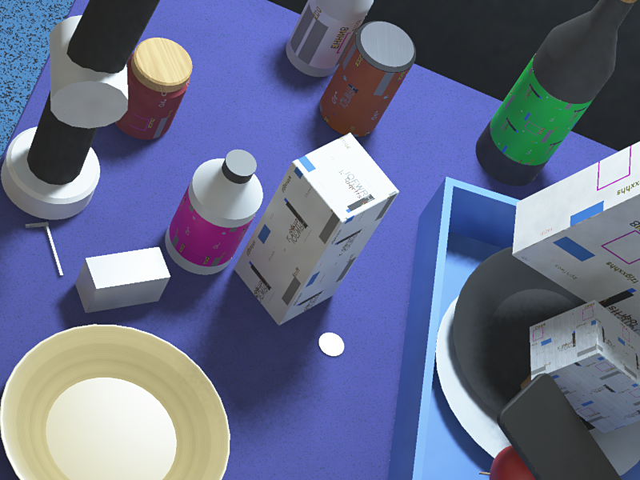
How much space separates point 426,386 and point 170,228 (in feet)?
0.96

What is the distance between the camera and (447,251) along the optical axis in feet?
6.35

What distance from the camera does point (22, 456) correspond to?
163.4 centimetres

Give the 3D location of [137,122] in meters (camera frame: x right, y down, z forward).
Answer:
(-0.182, -0.117, 1.860)

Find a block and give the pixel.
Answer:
(122, 279)

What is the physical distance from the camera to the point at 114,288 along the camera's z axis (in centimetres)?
173.3

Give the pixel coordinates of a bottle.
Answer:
(214, 214)

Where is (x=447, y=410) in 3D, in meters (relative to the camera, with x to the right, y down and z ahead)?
(0.125, 0.166, 1.828)

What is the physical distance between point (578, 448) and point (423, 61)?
0.68 m

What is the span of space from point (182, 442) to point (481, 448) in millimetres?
303

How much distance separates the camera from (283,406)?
5.810 feet

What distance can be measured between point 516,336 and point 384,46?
323 mm

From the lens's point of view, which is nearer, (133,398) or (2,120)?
(133,398)

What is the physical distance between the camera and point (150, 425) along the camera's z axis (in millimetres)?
1708

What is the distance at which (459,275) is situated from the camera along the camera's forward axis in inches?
75.77

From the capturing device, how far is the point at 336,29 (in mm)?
1949

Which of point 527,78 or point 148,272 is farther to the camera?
point 527,78

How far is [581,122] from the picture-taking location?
229.7 cm
